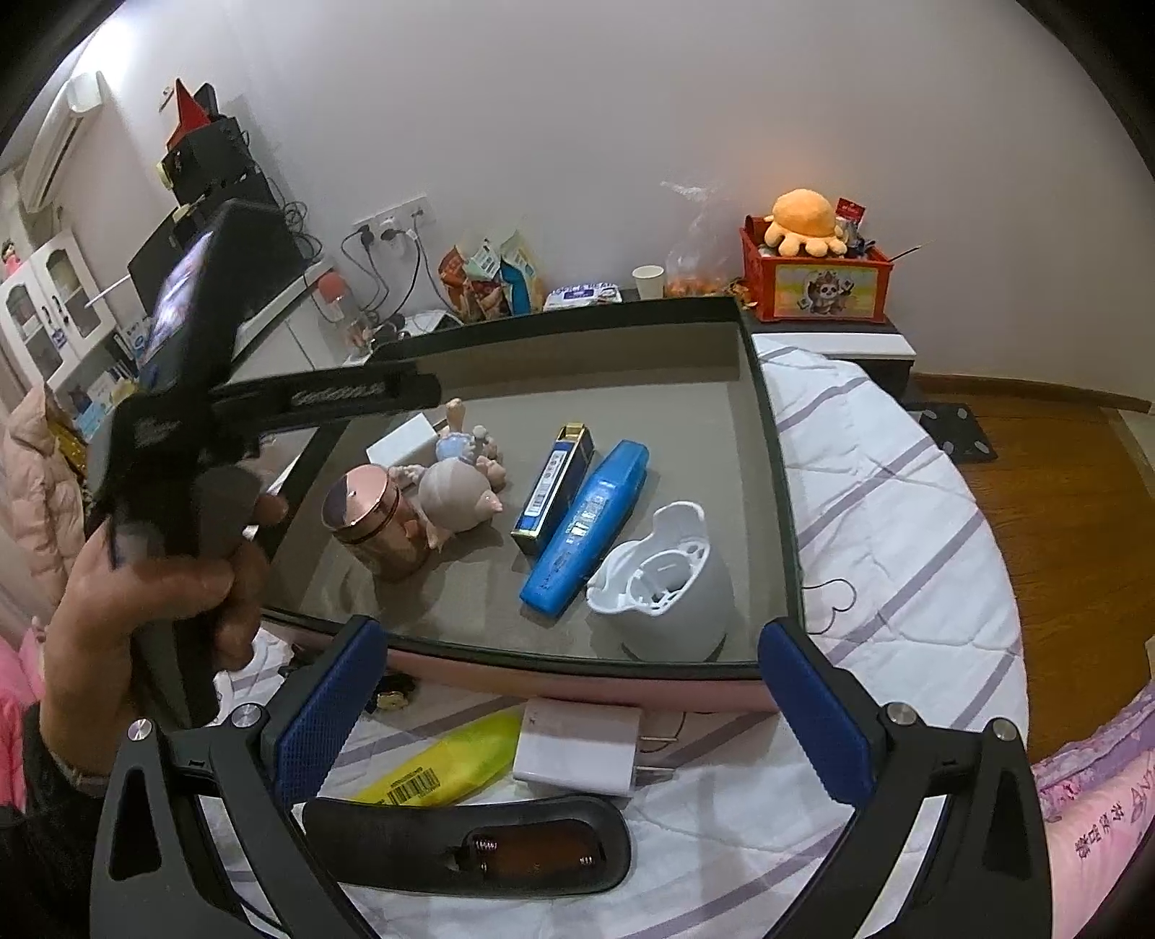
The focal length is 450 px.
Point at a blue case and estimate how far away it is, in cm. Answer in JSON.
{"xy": [589, 521], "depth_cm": 21.8}
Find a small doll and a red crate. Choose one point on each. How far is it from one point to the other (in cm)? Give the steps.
Small doll: at (463, 474), depth ≈ 23.1 cm
Red crate: at (820, 279), depth ≈ 76.1 cm
Difference in the image plane ≈ 74.4 cm
Depth difference = 76.1 - 23.1 = 53.0 cm
Straight-line distance = sqrt(difference in the image plane^2 + depth difference^2) = sqrt(74.4^2 + 53.0^2) = 91.3 cm
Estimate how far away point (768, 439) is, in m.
0.187
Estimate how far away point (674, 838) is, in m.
0.131
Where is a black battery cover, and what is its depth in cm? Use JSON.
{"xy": [463, 853], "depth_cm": 13.0}
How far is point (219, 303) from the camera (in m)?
0.105
